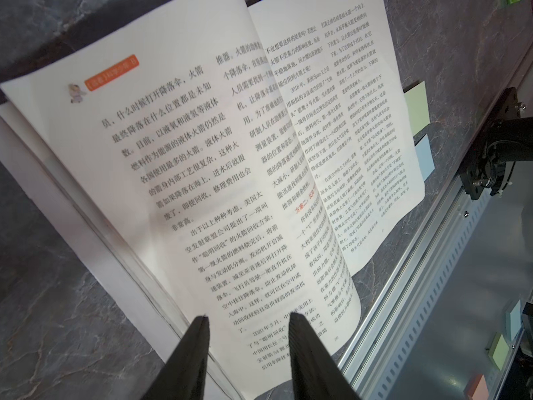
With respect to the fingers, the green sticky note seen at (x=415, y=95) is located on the right.
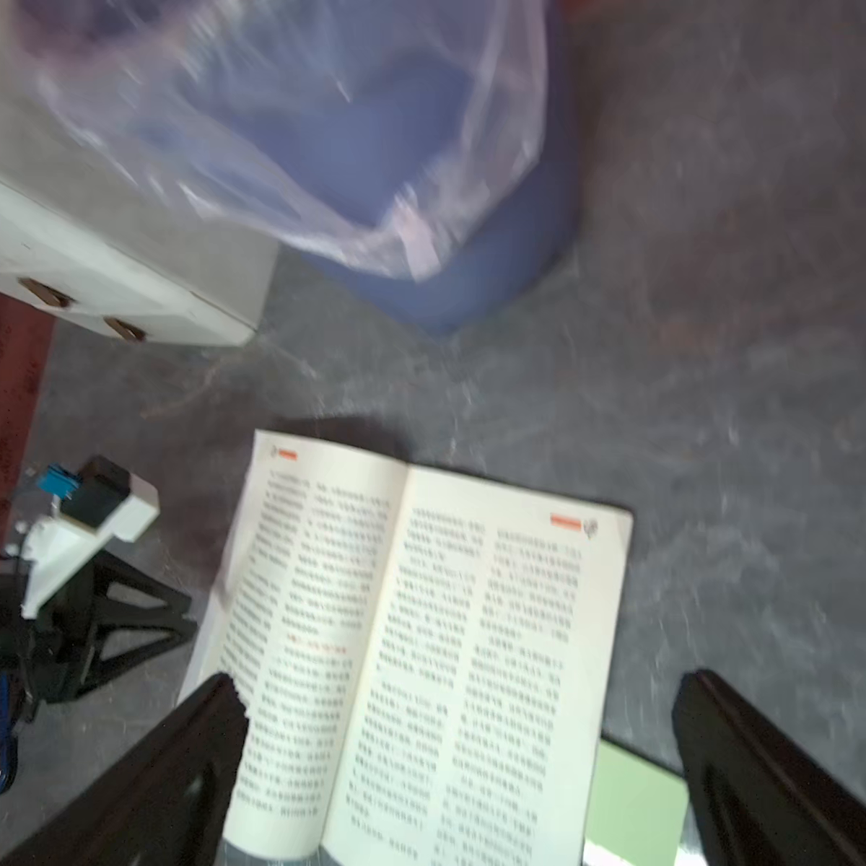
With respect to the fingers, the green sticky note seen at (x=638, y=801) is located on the right.
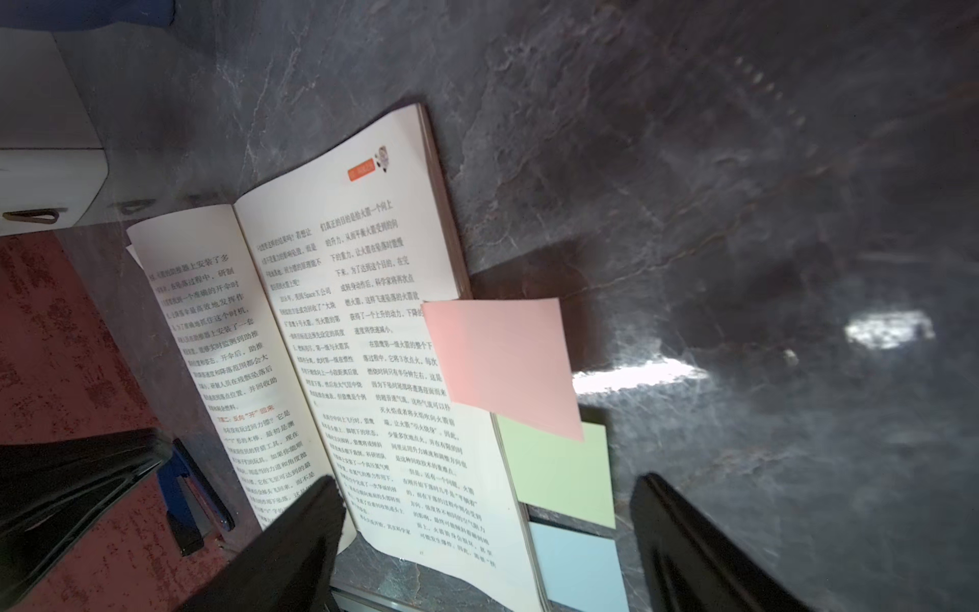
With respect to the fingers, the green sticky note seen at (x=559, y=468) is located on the right.
